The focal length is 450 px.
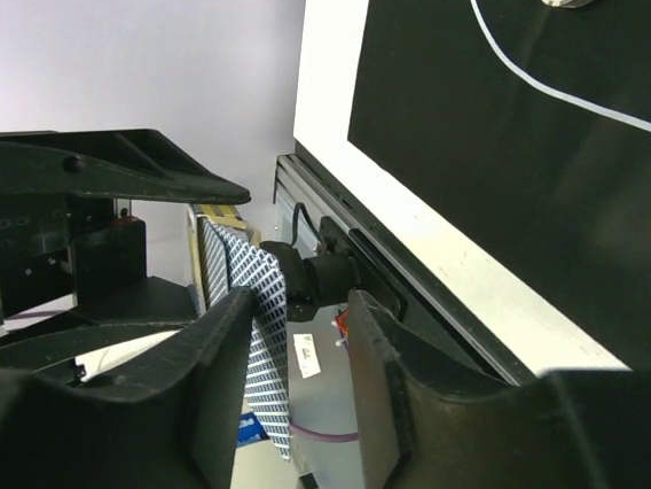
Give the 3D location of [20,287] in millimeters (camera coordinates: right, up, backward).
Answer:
(-155, -22, -221)

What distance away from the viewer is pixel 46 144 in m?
0.20

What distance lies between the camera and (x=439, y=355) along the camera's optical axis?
9.1 cm

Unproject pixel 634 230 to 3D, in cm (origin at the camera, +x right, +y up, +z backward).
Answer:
(17.8, 0.8, -26.4)

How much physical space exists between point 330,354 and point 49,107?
51.0cm

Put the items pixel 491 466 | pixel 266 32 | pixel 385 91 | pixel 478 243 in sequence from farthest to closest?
pixel 266 32 > pixel 385 91 > pixel 478 243 > pixel 491 466

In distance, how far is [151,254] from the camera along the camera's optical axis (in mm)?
734

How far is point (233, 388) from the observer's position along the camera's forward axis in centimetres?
10.8

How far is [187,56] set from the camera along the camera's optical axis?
0.62 meters

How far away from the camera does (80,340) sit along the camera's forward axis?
0.23m

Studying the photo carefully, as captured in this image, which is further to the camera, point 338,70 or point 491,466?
point 338,70

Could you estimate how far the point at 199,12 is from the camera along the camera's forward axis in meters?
0.59

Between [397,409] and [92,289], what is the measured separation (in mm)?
227

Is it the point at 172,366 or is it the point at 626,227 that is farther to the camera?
the point at 626,227

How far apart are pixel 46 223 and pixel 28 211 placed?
0.43 inches

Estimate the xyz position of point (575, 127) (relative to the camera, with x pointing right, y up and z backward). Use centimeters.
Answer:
(15.7, 7.3, -28.6)

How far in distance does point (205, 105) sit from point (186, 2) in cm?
13.8

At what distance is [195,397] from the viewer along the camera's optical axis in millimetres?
72

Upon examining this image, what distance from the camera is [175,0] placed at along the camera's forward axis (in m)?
0.57

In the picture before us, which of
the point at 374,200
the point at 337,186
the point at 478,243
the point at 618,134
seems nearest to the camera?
the point at 618,134

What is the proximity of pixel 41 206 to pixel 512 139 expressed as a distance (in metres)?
0.30

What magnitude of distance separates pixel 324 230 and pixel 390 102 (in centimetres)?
21.6

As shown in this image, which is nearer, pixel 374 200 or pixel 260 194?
pixel 374 200
